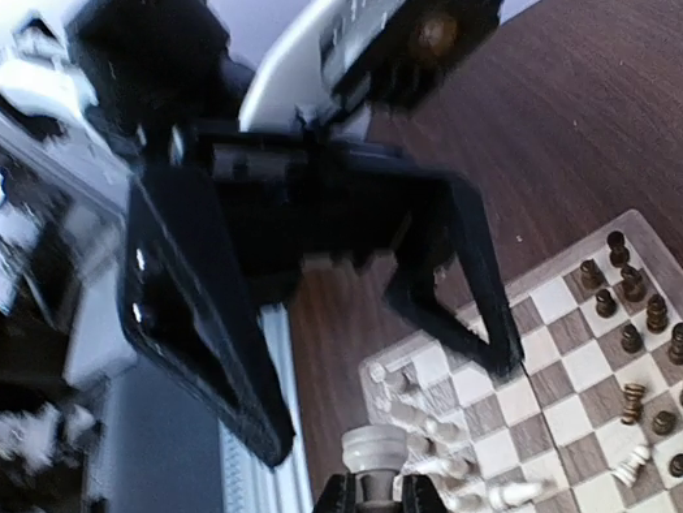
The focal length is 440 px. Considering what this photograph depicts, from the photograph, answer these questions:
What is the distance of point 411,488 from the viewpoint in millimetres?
81

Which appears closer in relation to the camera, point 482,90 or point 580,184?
point 580,184

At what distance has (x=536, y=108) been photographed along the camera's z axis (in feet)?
1.506

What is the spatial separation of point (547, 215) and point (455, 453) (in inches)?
9.14

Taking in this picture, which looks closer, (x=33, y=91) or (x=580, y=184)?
(x=33, y=91)

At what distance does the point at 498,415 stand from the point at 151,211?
286 millimetres

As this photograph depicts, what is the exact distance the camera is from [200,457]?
519mm

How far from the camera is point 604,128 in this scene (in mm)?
386

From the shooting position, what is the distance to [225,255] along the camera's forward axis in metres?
0.105

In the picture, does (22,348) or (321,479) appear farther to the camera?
(22,348)

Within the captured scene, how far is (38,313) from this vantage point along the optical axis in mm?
3033

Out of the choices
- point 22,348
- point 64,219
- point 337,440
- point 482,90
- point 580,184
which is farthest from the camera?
point 22,348

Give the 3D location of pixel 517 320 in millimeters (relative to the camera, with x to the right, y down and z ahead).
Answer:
(139, 51, 329)

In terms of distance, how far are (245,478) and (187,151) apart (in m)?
0.436

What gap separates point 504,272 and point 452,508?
0.696 feet

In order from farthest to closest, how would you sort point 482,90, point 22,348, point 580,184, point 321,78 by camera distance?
point 22,348, point 482,90, point 580,184, point 321,78

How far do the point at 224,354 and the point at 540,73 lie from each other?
53.5 centimetres

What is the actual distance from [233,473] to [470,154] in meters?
0.468

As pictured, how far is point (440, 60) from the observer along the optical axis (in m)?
0.121

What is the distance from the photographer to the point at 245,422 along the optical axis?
99mm

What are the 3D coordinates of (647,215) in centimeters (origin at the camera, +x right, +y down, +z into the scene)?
(26.3, -3.6, 31.7)

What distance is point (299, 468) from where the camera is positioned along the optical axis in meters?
0.420

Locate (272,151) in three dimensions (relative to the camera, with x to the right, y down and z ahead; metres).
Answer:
(-0.023, -0.035, 0.146)
